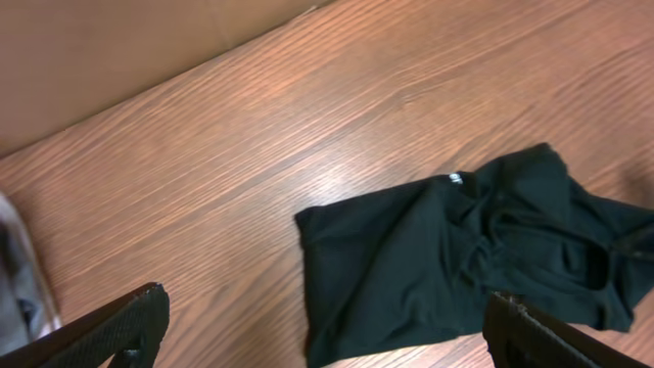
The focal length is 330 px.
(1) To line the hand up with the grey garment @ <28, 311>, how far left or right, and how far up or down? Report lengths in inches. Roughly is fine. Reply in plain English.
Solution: Just 11 in left and 7 in down.
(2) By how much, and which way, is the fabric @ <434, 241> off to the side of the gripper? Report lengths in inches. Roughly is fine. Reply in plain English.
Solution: That's 5 in right.
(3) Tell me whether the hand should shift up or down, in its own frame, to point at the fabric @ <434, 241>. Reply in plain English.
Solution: It's down in the gripper's frame.
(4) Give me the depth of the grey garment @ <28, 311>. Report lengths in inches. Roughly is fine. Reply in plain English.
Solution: Roughly 12 in from the viewpoint.
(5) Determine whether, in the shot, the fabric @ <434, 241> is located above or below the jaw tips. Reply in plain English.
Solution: The fabric @ <434, 241> appears above the jaw tips in the shot.
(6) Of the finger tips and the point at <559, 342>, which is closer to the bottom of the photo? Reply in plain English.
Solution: The point at <559, 342> is nearer the bottom of the photo than the finger tips.
